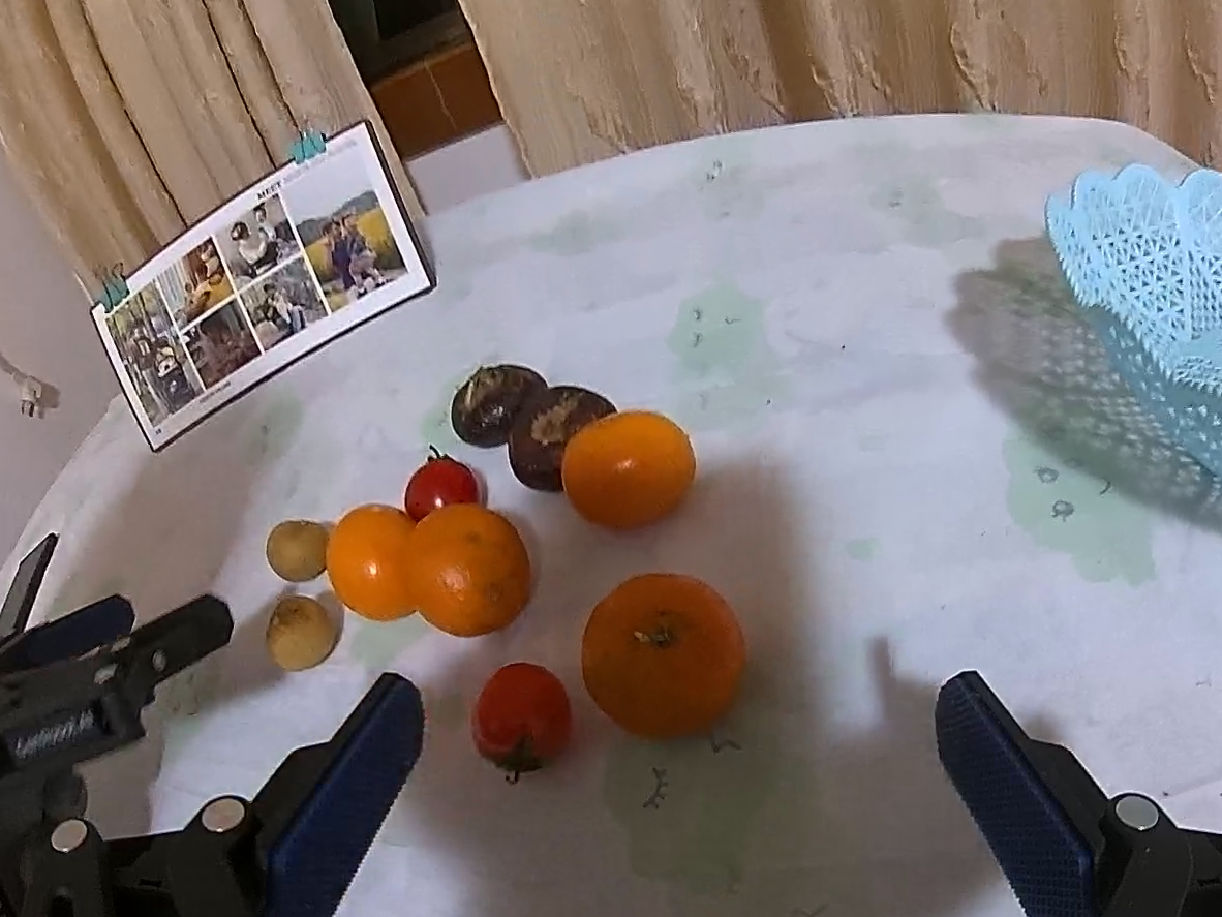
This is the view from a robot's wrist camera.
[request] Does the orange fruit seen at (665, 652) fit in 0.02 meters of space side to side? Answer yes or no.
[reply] No.
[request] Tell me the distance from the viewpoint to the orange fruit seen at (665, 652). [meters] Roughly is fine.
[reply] 0.14 meters.
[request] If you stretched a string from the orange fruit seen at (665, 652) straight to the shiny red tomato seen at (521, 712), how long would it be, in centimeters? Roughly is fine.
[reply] 4 centimeters.
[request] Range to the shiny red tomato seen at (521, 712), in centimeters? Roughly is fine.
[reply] 15 centimeters.
